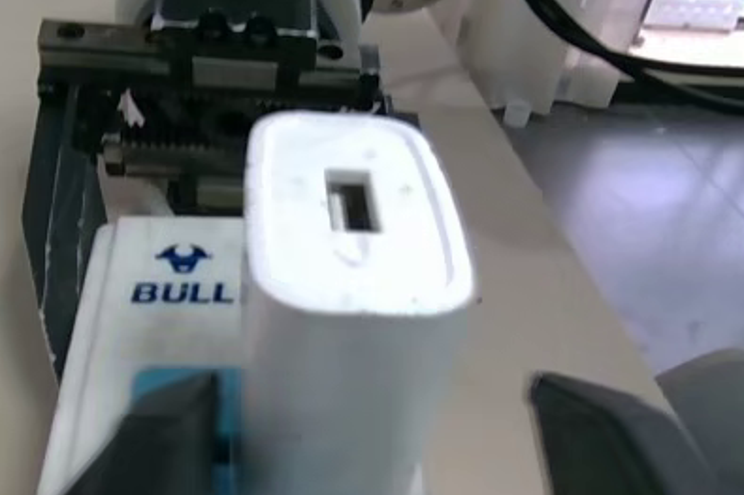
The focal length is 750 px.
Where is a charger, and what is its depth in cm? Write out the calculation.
Position in the image: (349, 360)
Endpoints: (246, 333), (461, 342)
Size in the image = sqrt((461 - 246)**2 + (342 - 333)**2) = 215 px
True size ~ 2.4 cm
Distance = focal length * true size / size in the image = 750 * 2.4 / 215 = 8.4 cm
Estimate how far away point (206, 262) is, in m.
0.153
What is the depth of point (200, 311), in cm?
14.4
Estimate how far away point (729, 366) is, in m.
0.343
